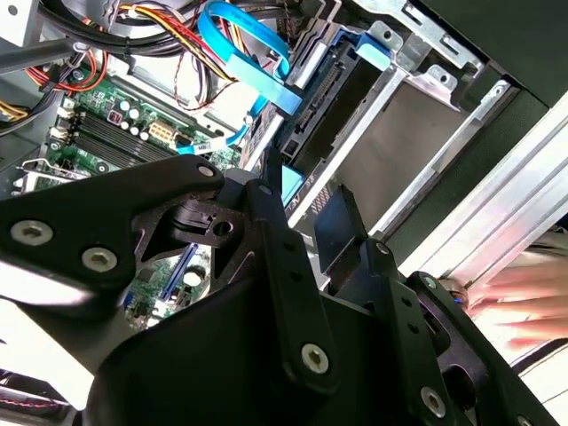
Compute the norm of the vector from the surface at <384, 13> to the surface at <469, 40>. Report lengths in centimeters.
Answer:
3.8
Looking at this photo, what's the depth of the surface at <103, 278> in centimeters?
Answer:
6.3
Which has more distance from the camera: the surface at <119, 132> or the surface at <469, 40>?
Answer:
surface at <119, 132>
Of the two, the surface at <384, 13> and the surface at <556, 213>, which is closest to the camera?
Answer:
surface at <384, 13>
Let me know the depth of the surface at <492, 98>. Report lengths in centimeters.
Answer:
16.5
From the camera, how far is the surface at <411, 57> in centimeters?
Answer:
16.4
